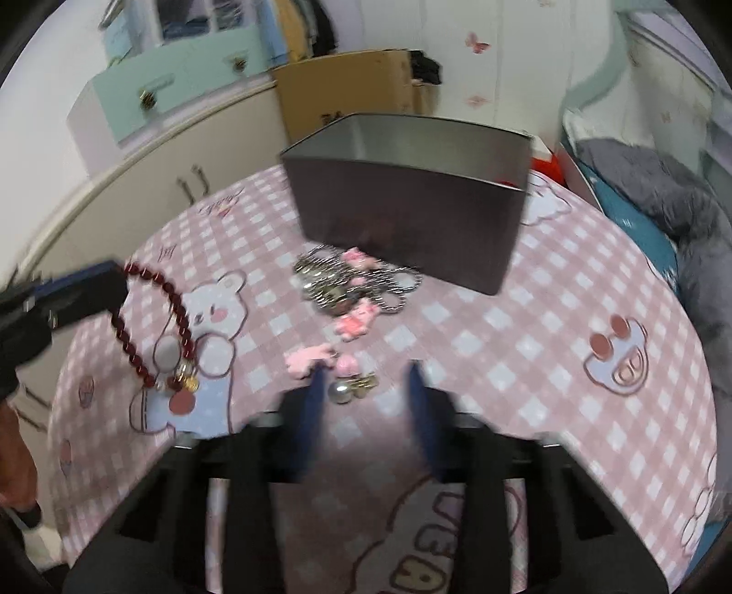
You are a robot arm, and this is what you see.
The 3D distance between the point at (444, 356) and the point at (561, 113) comes to 170.5 centimeters.
The depth of the point at (212, 262) is 20.2 centimeters.
The camera sees the point at (132, 290) at a depth of 19.8 centimeters.
Relative to the camera, the point at (444, 356) sits at a depth of 13.2 centimeters.
Looking through the camera, the point at (153, 145) is about 49.8 centimeters away.
